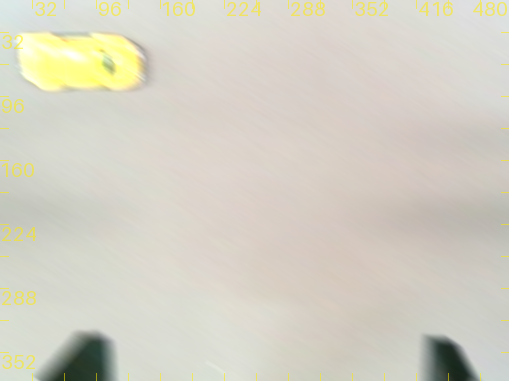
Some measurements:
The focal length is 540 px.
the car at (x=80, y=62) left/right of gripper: left
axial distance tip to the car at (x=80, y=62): 35.4 cm
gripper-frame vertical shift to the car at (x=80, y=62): up by 10.6 cm
